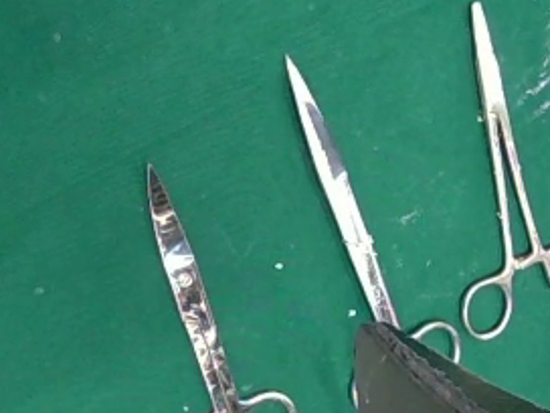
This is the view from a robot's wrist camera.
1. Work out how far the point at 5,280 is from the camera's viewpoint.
26.3cm
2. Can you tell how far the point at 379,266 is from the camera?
31.9cm
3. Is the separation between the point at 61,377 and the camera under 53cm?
Yep
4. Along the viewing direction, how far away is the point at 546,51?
32.4cm
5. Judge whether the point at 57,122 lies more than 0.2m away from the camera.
Yep
